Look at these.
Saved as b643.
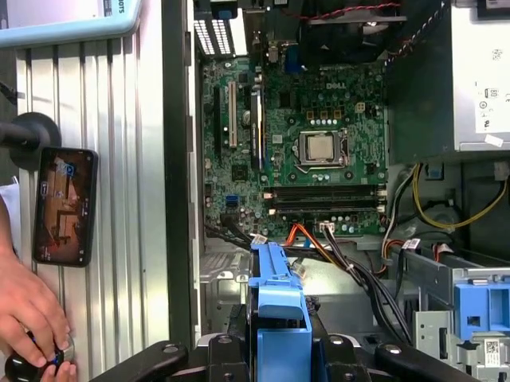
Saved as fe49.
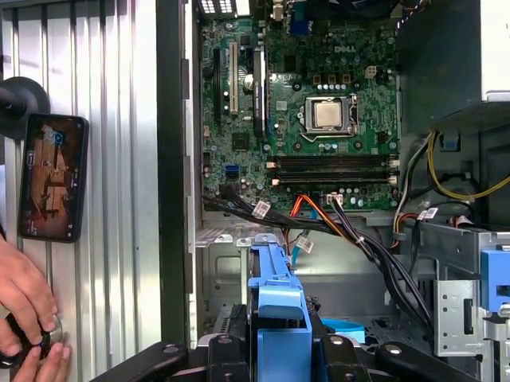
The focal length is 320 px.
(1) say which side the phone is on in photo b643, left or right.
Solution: Left.
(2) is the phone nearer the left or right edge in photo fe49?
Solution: Left.
